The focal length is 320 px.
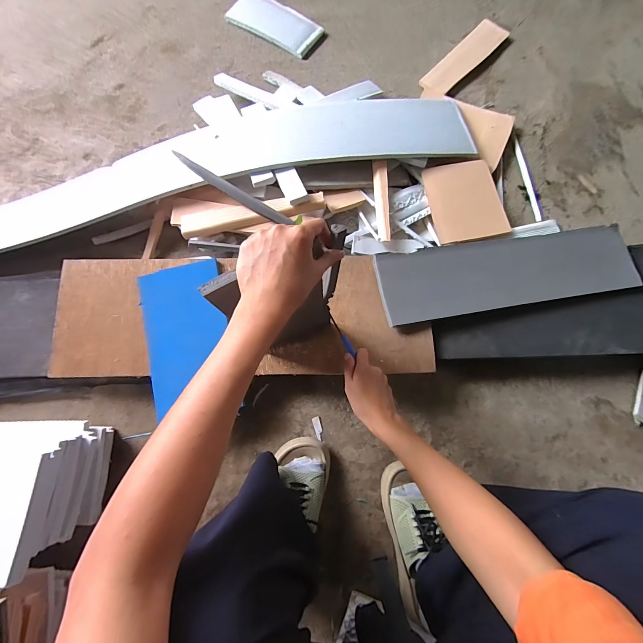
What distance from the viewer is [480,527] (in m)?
0.30

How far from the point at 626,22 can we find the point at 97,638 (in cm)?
160.8

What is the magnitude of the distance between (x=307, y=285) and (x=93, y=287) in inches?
19.98

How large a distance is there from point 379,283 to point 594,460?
0.52 meters

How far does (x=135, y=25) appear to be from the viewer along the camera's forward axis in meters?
0.83

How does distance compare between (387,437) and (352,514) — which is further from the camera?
(352,514)

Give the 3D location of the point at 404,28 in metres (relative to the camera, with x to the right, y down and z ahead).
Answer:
(0.229, -0.812, 0.869)

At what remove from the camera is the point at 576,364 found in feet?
2.06

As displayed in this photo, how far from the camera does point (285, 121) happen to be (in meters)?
0.67

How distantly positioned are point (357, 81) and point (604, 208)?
2.176 ft

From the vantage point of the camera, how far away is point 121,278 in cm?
59.5

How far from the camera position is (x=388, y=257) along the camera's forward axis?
0.58m

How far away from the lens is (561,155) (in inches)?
30.04

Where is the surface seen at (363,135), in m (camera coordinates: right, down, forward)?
(0.090, -0.410, 0.691)

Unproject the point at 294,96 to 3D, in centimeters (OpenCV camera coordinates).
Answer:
(-6.4, -52.8, 73.2)

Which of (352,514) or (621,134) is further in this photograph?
(621,134)

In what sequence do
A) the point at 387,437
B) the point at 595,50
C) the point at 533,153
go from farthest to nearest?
the point at 595,50 → the point at 533,153 → the point at 387,437

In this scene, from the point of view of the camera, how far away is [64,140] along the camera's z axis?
750mm

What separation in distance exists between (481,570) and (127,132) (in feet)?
3.40

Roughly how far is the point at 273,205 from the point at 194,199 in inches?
6.69

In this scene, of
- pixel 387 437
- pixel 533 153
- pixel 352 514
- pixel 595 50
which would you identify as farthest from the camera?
pixel 595 50

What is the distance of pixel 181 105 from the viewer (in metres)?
0.77

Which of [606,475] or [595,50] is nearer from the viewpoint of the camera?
[606,475]
